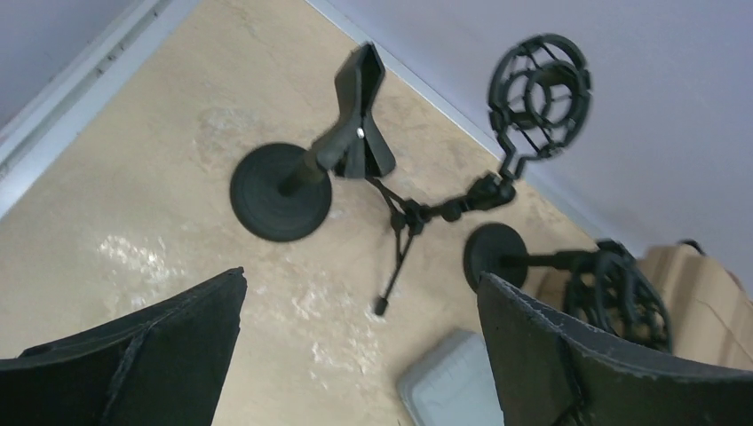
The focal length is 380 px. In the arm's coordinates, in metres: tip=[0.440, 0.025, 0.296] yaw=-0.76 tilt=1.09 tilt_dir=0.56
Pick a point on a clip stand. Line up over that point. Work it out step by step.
Clip stand: at (281, 185)
Spot straight below the gripper: (256, 284)
Offset right in the image ≈ 0.014 m
Offset up in the image ≈ 0.100 m
Image right, in the arm's axes = (cos(yaw), sin(yaw)) = (cos(-0.76), sin(-0.76)) = (0.725, -0.689)
Image up, in the arm's axes = (-sin(yaw), cos(yaw)) = (0.689, 0.725)
Move = offset right × image right + offset up × image up = 0.014 × (0.725, -0.689) + 0.100 × (0.689, 0.725) = (0.079, 0.063) m
Target = tip + move = (0.440, 0.025) + (0.079, 0.063) = (0.519, 0.088) m
Distance to move = √(0.079² + 0.063²) = 0.101 m
Already lined up (within 0.02 m)? 0.101 ≥ 0.02, so no
